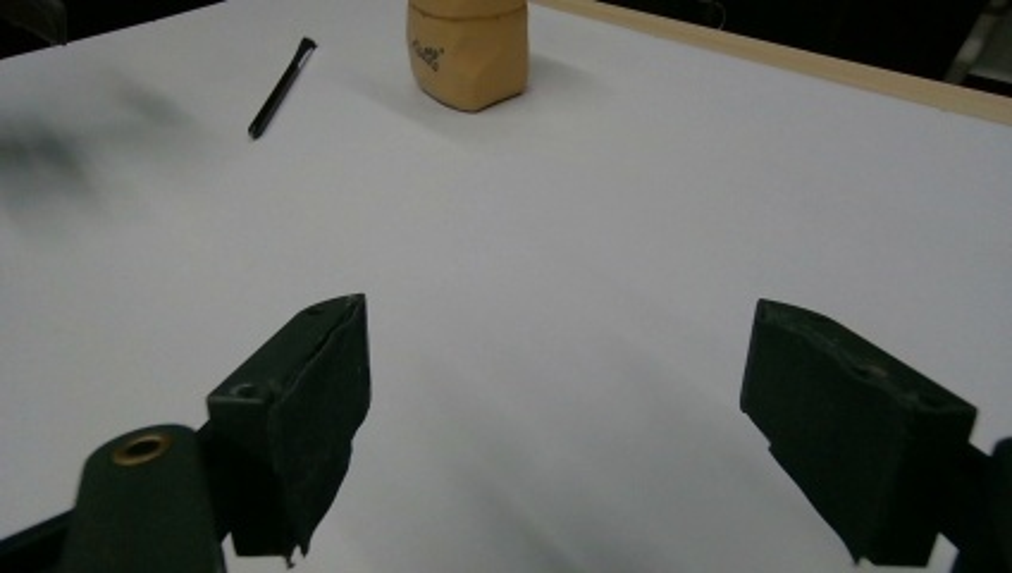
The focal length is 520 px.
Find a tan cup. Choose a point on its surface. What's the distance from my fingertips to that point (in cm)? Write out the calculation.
Where the fingertips would meet: at (546, 316), depth ~ 11.2 cm
Tan cup: at (466, 32), depth ~ 30.1 cm
Forward = object depth - fingertip depth = 30.1 - 11.2 = 18.9 cm
Right of the fingertips ~ -3.1 cm
Down from the fingertips ~ -15.4 cm
Straight-line distance = sqrt(forward**2 + right**2 + down**2) = sqrt(18.9**2 + (-3.1)**2 + (-15.4)**2) = 24.6 cm
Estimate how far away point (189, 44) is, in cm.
45.5
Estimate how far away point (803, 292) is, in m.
0.213
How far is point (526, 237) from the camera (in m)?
0.248
